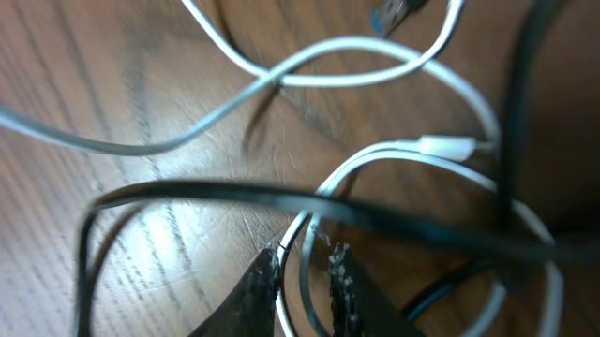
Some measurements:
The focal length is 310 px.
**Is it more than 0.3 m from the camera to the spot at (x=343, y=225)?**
No

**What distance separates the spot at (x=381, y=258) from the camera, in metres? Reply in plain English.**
0.114 m or so.

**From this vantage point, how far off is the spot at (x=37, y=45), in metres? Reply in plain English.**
Estimated at 0.123 m.

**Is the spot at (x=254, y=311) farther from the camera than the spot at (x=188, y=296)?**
No

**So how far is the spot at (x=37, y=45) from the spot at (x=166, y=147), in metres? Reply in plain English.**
It's about 0.069 m.

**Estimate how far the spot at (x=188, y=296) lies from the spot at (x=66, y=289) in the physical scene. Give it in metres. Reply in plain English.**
Around 0.053 m, point to point.

